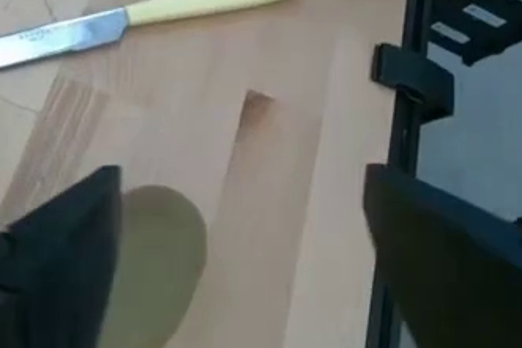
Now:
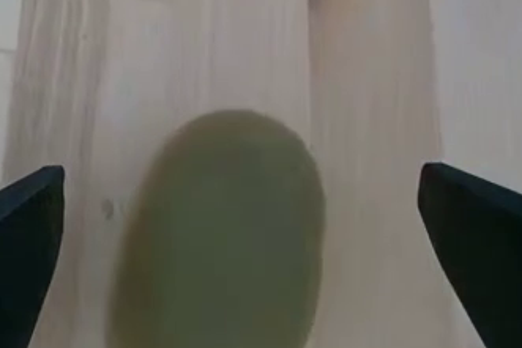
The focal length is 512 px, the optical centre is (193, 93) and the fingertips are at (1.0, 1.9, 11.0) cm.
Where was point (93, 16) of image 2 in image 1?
[96, 104]
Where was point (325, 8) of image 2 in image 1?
[247, 142]
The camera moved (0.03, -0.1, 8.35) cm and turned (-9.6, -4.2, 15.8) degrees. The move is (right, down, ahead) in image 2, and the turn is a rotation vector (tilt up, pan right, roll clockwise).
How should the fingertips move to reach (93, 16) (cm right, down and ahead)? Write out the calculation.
In image 1: (96, 104)
Lens distortion: small
Corrected for the turn = (96, 104) rotated by (9.6, 4.2, -15.8) degrees = (128, 40)
Shift in x = 128 - 93 = 35 px
Pixels from centre = 128 - 193 = -65 px
Depth = (focal length * move right - pixels from centre * move ahead) / shift = (512 * 0.03 - (-65) * 8.35) / 35 = (15.36 - (-542.75)) / 35 = 558.11 / 35 = 15.9 cm
Right of the camera = (x - centre x) * depth / focal length = (93 - 193) * 15.9 / 512 = -3.1 cm
Down from the camera = (y - centre y) * depth / focal length = (16 - 93) * 15.9 / 512 = -2.4 cm
From the fingertips = (right, down, depth) - fingertips = (-3.1, -2.4, 15.9) - (1.0, 1.9, 11.0) = (-4.1, -4.3, 4.9) cm
Is that point where the fingertips would close? no
